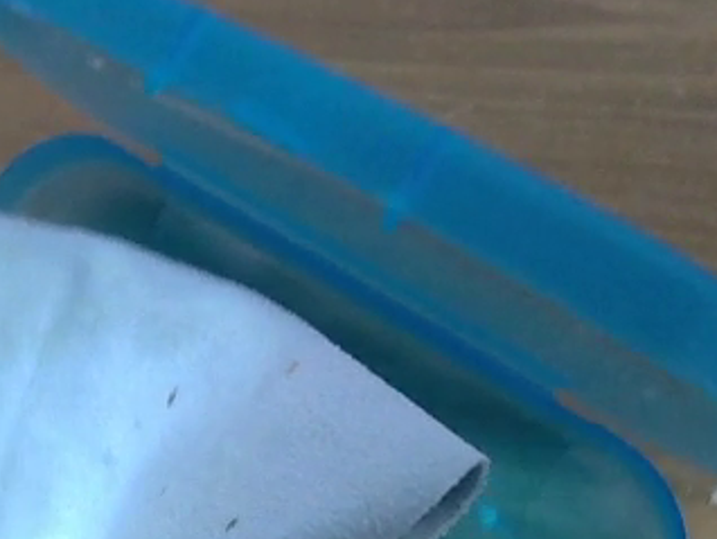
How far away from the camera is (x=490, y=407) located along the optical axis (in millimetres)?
183

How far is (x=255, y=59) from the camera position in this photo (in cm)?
12.6

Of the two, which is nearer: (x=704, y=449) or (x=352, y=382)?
(x=352, y=382)

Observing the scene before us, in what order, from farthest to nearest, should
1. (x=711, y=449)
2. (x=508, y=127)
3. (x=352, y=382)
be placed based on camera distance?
(x=508, y=127) → (x=711, y=449) → (x=352, y=382)

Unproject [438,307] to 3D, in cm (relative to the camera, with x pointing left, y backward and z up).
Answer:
(-1.4, -16.0, -0.7)

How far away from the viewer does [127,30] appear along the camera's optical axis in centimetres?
13.3

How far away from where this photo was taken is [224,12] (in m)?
0.217

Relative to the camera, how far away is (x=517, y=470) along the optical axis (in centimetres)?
17.9

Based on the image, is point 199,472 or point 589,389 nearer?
point 199,472

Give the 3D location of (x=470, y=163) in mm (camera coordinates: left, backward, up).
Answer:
(-14, -117, 13)

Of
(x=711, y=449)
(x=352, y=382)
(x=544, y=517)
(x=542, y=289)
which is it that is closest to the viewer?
(x=352, y=382)

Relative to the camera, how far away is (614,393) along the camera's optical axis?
0.137 m

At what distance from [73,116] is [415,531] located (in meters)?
0.168

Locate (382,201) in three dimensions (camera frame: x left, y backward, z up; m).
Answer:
(-0.003, -0.118, 0.009)

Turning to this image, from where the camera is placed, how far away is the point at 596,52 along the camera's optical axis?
7.68 inches

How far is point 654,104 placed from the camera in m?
0.190

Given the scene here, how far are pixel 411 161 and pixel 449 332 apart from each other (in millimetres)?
70

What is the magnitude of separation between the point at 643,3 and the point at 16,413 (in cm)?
14.9

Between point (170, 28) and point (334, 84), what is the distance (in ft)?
0.092

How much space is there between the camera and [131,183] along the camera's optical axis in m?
0.205

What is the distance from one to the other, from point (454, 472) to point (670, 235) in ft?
0.376

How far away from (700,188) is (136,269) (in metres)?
0.118

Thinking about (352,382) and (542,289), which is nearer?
(352,382)
